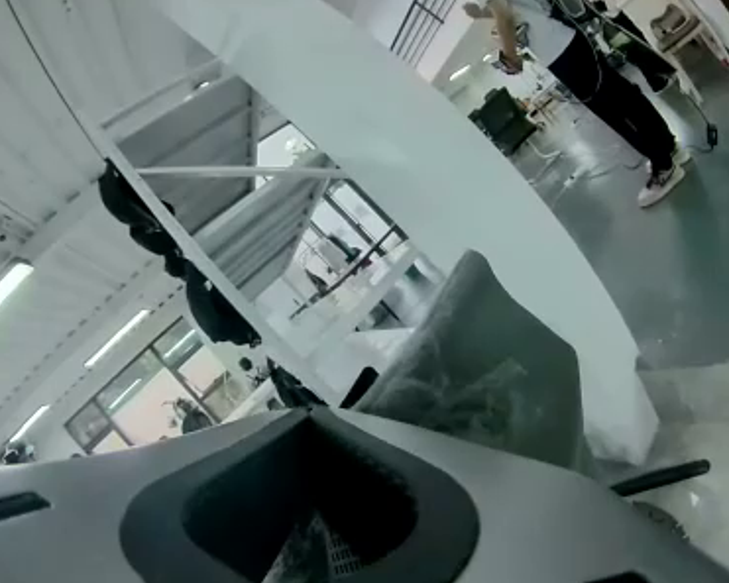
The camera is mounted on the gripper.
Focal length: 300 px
**Question:** Find the depth of the spot at pixel (x=193, y=71). Give it in inches. Return JSON.
**Answer:** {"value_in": 27.1}

**Question:** What's the camera depth reading for the spot at pixel (x=380, y=474), in inches? Return JSON.
**Answer:** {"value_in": 2.9}

**Question:** what's the gap in depth from the spot at pixel (x=57, y=236) to the spot at pixel (x=582, y=183)
Give it in inches. Return JSON.
**Answer:** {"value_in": 19.1}

**Question:** Which is farther away in this picture, the spot at pixel (x=350, y=28) or the spot at pixel (x=65, y=216)? Return JSON.
**Answer:** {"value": "spot at pixel (x=65, y=216)"}

**Question:** what depth is the spot at pixel (x=433, y=112) at
Give it in inches. Return JSON.
**Answer:** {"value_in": 25.9}

**Question:** What's the distance between the spot at pixel (x=582, y=183) and the spot at pixel (x=433, y=112), in inches? Return JSON.
**Answer:** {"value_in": 80.0}

